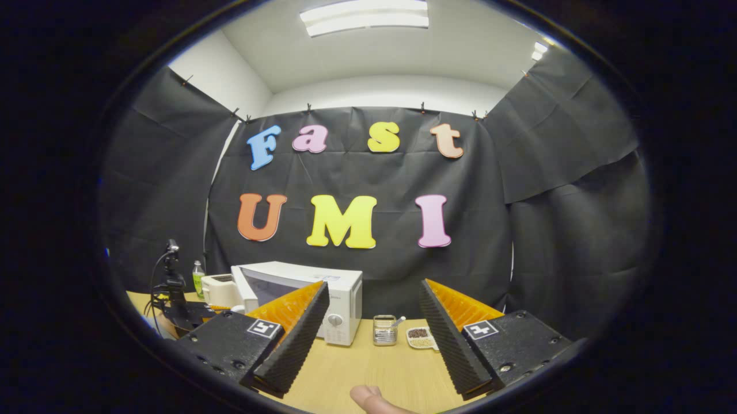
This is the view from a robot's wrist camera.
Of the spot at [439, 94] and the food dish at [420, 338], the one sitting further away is the spot at [439, 94].
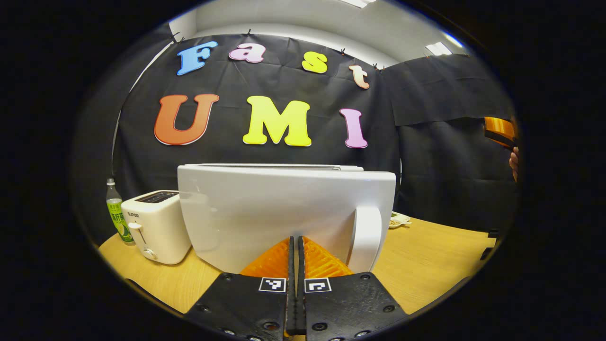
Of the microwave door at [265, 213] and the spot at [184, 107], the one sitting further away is the spot at [184, 107].
